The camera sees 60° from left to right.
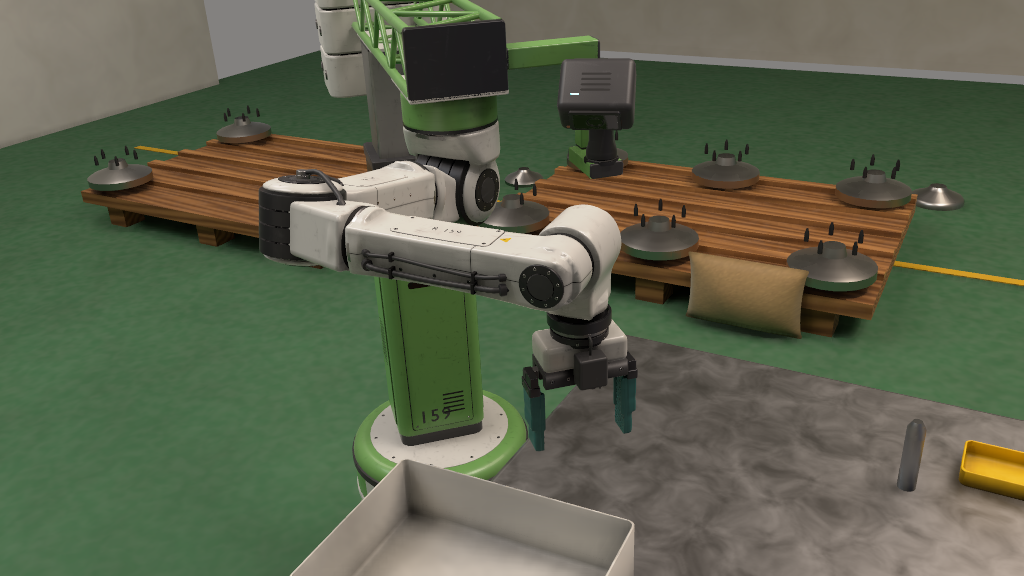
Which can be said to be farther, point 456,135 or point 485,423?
point 485,423

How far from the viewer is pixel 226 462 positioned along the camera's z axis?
2.761 m

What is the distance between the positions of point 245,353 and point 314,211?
259.4 centimetres

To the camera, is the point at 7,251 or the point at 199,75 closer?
the point at 7,251

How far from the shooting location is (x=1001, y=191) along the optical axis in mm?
4577

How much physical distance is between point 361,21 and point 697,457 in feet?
3.258

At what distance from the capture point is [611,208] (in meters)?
4.031

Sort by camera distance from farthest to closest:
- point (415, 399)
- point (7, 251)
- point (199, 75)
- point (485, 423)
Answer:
point (199, 75)
point (7, 251)
point (485, 423)
point (415, 399)

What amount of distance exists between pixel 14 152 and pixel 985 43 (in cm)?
714.3

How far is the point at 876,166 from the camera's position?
501.8 cm

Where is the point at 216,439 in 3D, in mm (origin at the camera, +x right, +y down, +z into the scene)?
(-958, 491, 2876)

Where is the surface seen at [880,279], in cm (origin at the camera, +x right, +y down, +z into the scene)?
(137.2, -3.2, 330.1)

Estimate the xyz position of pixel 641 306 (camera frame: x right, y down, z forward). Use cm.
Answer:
(52.4, 7.5, 359.0)

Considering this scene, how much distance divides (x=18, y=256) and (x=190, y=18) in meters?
3.681

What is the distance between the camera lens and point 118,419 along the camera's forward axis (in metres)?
3.008

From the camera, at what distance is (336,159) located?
4901mm

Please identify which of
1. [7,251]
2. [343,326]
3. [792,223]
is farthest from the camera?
[7,251]

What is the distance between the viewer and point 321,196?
980mm

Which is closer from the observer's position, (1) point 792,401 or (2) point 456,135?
(2) point 456,135

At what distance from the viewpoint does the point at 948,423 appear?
52.21 inches

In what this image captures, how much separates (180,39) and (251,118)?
4.344 feet

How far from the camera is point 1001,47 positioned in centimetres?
676.4

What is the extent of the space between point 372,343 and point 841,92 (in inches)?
182.44
